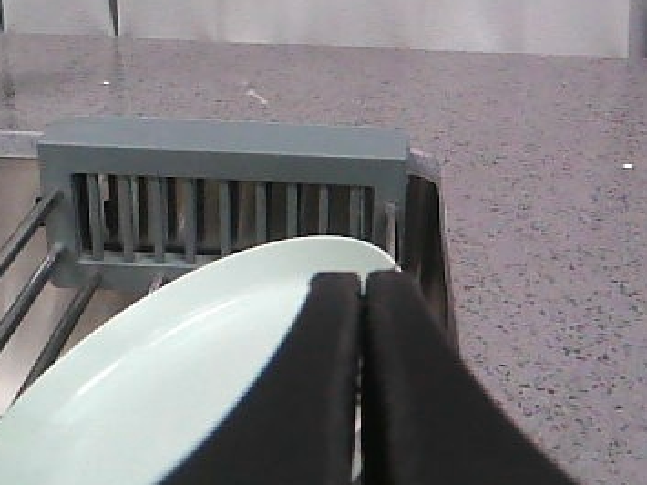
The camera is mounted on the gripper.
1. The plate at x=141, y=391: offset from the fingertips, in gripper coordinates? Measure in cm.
8.9 centimeters to the left; 16.6 centimeters down; 19.9 centimeters forward
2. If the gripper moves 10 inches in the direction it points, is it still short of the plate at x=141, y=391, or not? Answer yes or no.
no
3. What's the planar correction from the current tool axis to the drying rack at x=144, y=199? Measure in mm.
103 millimeters to the left; 124 millimeters down
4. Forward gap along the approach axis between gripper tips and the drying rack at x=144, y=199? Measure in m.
0.288 meters
